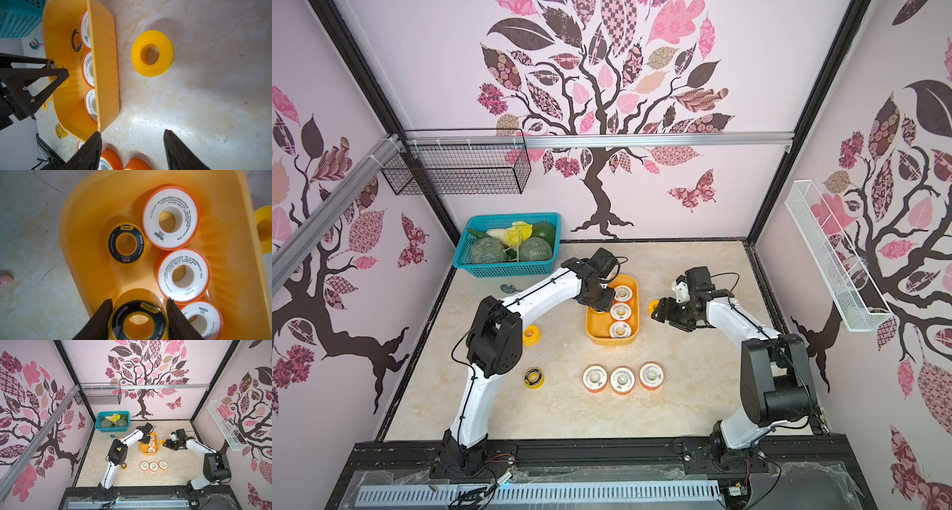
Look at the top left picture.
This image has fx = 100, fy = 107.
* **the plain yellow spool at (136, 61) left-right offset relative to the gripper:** Right by 0.3 cm
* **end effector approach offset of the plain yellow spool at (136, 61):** 7.8 cm
